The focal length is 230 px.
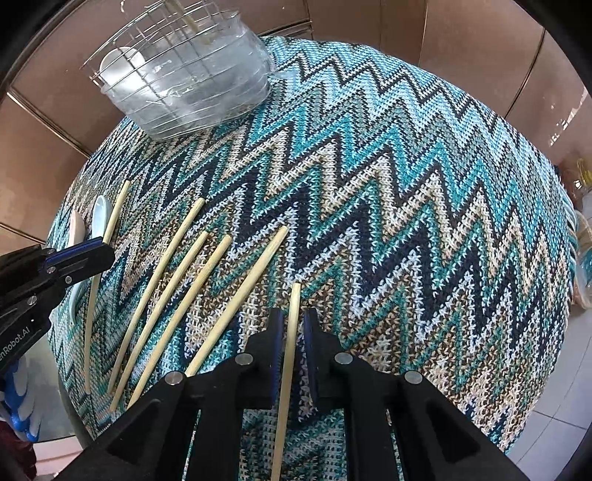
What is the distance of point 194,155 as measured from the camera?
6.68 inches

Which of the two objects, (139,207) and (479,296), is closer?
(479,296)

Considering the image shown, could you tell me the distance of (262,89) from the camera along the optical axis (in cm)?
15.4

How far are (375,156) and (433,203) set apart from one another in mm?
50

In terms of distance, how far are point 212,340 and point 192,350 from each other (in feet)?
0.064

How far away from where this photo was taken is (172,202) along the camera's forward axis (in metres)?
0.160

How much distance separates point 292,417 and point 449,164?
198mm

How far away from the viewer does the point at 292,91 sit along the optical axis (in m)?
0.172

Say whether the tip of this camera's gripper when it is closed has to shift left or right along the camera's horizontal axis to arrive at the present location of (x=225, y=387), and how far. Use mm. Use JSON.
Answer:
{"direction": "left", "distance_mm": 21}

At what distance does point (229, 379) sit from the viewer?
0.062 m

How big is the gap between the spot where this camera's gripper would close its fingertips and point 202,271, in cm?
6.5

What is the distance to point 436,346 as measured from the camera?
0.102 m

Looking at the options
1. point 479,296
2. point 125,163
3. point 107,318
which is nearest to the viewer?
point 479,296

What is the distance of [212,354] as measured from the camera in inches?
4.93

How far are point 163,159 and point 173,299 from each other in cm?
13.5

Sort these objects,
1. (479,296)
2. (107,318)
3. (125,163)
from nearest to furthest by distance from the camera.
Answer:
(479,296) → (107,318) → (125,163)

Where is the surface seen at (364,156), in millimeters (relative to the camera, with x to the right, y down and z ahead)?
(49, -70, 140)

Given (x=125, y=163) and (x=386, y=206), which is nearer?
(x=386, y=206)

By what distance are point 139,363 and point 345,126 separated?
242 mm

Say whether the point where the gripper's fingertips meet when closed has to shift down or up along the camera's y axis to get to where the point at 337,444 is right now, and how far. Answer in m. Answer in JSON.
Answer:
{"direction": "down", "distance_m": 0.072}

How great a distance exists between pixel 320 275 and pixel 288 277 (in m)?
0.018

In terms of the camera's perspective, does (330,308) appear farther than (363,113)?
No

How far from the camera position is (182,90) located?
4.98 inches

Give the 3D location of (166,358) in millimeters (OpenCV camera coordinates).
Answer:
(-88, 70, 129)

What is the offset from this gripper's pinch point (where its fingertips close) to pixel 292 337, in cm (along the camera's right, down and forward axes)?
(-0.1, 0.7, -1.1)

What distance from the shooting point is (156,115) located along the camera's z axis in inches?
5.83

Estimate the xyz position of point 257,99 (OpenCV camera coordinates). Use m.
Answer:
(-0.030, -0.134, 0.158)
